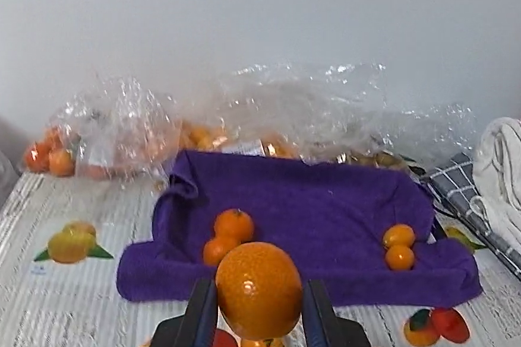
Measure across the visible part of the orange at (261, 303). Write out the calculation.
Real size ≈ 3.4 cm
Edge pixels: (252, 242), (266, 338)
Size in pixels = sqrt((266 - 252)^2 + (338 - 242)^2) = 97 px
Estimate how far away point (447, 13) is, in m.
0.517
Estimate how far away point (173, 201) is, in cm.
38.7
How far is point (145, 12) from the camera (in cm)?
47.3
